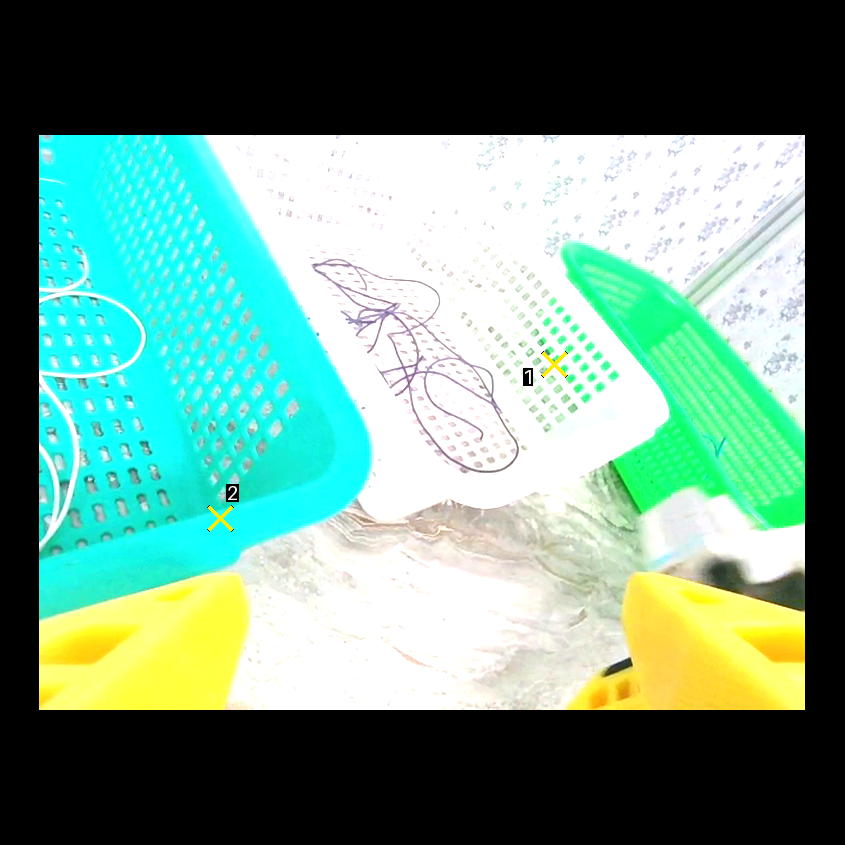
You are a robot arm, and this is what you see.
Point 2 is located 7.2 centimeters from the end effector's fingertips.
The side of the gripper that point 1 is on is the right.
